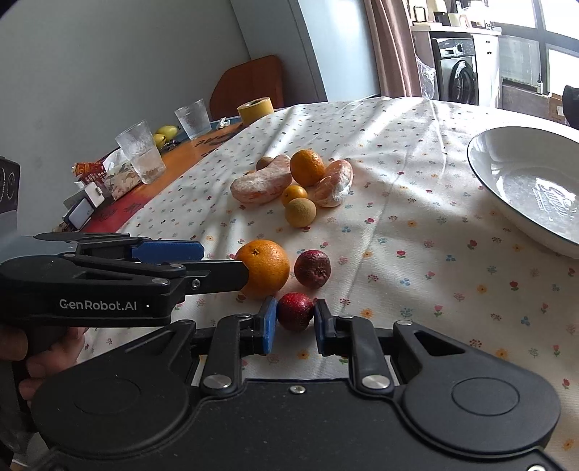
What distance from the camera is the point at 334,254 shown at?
207 mm

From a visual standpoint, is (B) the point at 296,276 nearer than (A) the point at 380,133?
Yes

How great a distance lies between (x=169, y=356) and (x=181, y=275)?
0.190 feet

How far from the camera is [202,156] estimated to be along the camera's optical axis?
0.514 m

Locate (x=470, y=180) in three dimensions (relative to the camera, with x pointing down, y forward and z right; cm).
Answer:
(-5.9, 22.7, 17.5)

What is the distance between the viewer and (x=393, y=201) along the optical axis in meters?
0.229

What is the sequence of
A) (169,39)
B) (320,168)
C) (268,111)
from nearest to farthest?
(320,168) → (268,111) → (169,39)

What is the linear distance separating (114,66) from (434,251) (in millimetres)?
1417

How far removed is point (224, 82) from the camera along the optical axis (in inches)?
45.58

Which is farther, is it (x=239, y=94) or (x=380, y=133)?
(x=239, y=94)

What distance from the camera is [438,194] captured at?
225 millimetres

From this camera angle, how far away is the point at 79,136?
2.921 ft

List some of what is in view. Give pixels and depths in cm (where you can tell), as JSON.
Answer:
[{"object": "red fruit", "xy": [295, 310], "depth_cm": 12.9}, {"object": "white bowl", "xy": [535, 188]}]

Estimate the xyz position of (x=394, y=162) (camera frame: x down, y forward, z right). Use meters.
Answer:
(-0.087, 0.285, 0.110)

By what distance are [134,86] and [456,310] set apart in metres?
1.412

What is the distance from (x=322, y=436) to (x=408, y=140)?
0.360 metres

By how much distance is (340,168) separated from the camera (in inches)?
10.27

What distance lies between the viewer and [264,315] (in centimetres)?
10.5
